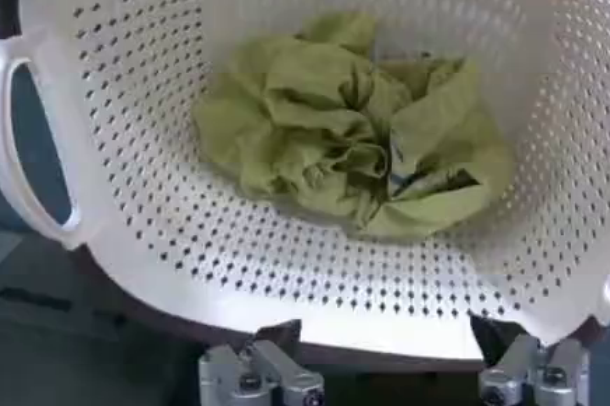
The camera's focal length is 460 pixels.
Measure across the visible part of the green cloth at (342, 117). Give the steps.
Actual span ~ 32.4 cm
Edges: (219, 75), (511, 175)
Span in pixels = sqrt((511 - 219)**2 + (175 - 75)**2) = 309 px
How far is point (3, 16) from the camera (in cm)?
23.5
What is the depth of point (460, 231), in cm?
50.5
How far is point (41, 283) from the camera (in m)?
0.619
